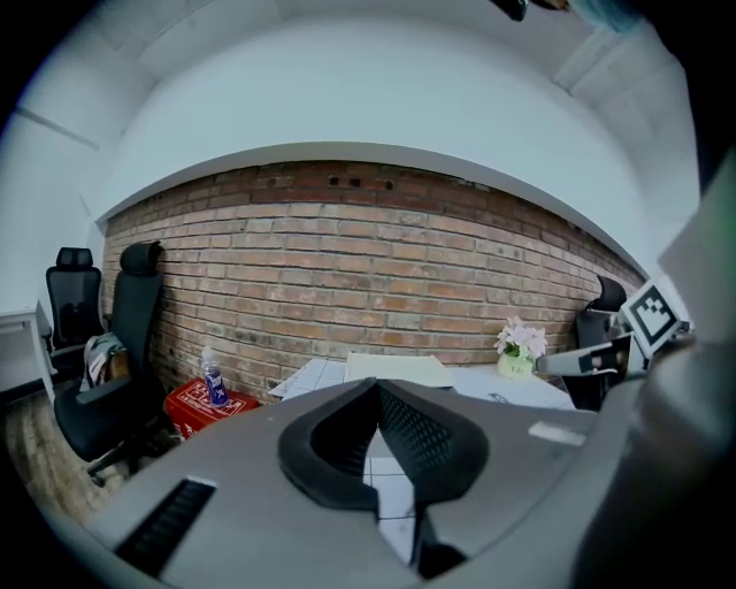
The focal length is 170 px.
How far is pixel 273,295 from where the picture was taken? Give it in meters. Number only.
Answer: 0.563
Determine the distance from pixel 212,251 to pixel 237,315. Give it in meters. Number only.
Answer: 0.294
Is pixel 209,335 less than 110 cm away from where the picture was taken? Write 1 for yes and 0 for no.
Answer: 1
